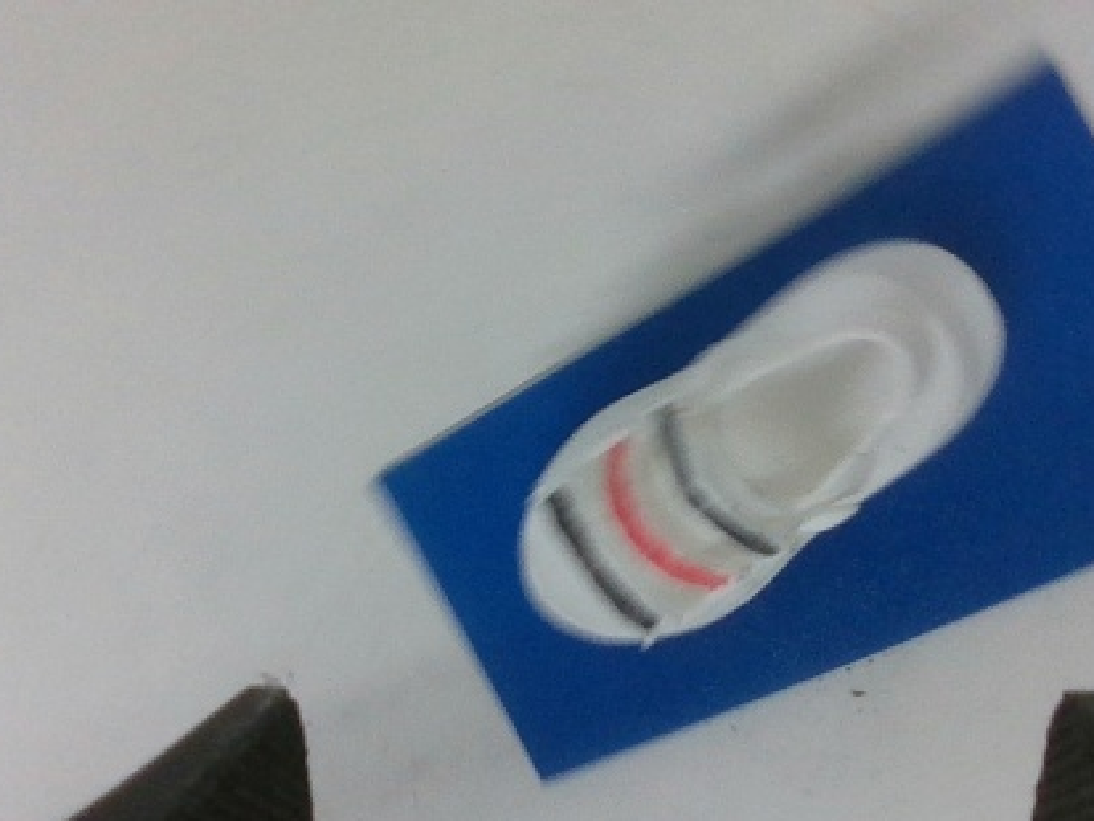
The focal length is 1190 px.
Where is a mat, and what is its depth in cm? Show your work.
Position in the image: (1076, 345)
Edge pixels: (718, 277), (916, 634)
Span in pixels = sqrt((916 - 718)**2 + (634 - 277)**2) = 408 px
True span ~ 9.5 cm
Distance from the camera = focal length * true span / span in pixels = 1190 * 9.5 / 408 = 27.7 cm
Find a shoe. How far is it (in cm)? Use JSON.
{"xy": [772, 435], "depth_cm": 24.7}
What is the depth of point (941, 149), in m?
0.258
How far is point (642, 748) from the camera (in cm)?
31.2
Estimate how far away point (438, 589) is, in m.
0.319
